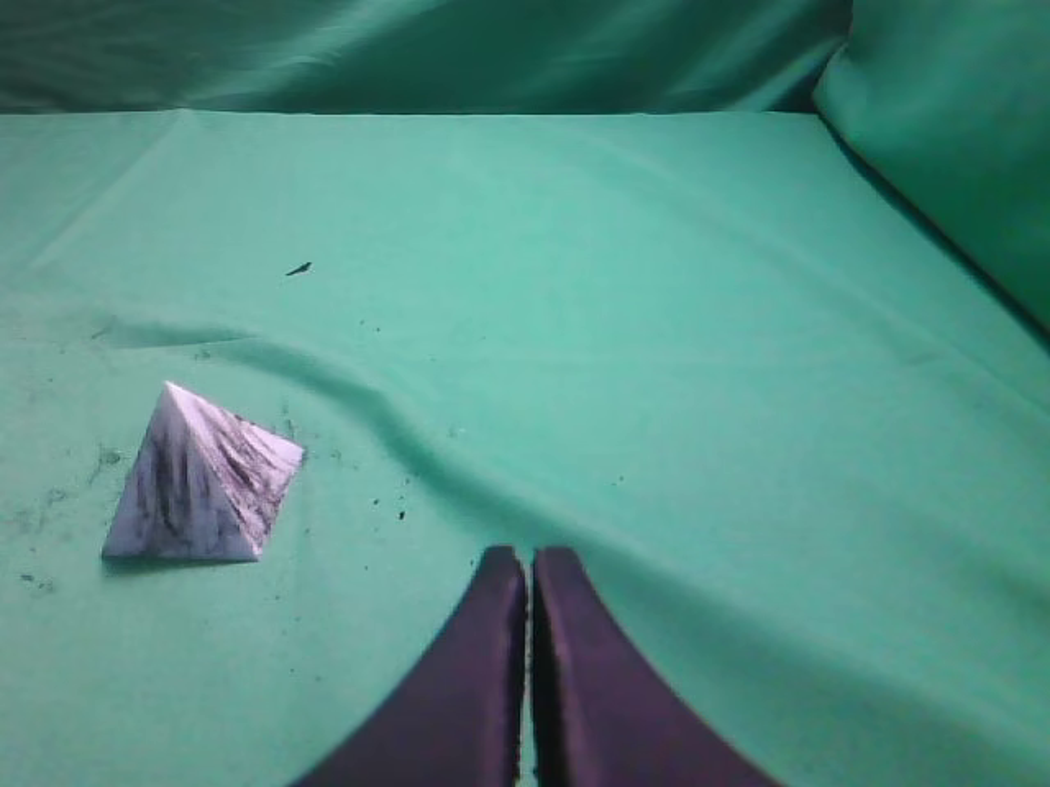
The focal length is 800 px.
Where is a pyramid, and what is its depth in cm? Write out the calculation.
Position in the image: (209, 479)
Endpoints: (177, 558), (235, 415)
Span in the image = √((235 - 177)² + (558 - 415)²) = 154 px
Physical span ≈ 5.7 cm
Depth = focal length · physical span / span in the image = 800 · 5.7 / 154 = 29.6 cm
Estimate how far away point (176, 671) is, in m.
0.264
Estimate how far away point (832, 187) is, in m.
0.553
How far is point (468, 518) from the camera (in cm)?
31.4
